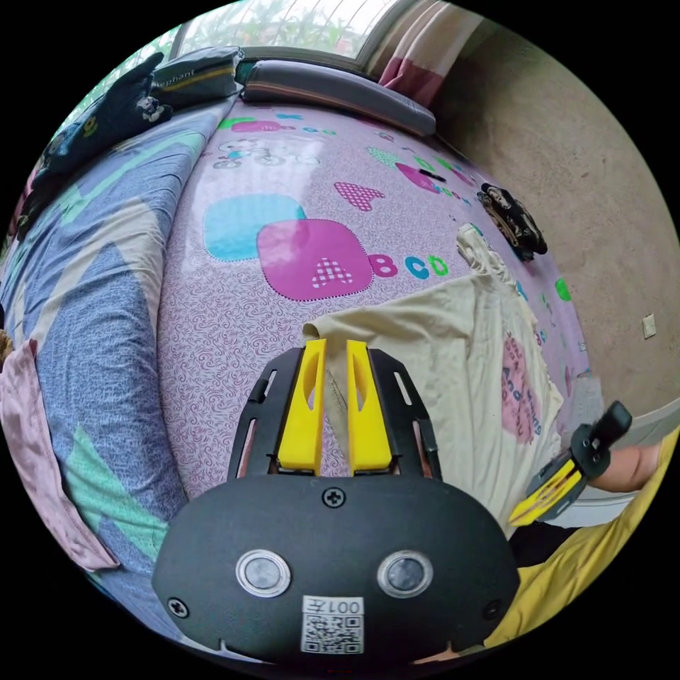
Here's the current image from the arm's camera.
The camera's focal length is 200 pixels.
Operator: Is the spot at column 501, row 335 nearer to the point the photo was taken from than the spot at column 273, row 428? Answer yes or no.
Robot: no
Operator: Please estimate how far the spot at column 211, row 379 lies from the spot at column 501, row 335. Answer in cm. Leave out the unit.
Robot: 48.4
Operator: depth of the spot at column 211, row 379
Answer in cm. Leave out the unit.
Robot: 17.2
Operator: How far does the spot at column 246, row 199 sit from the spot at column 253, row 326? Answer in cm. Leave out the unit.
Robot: 21.9
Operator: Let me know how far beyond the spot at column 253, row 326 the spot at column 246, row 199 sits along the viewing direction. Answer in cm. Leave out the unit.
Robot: 4.1
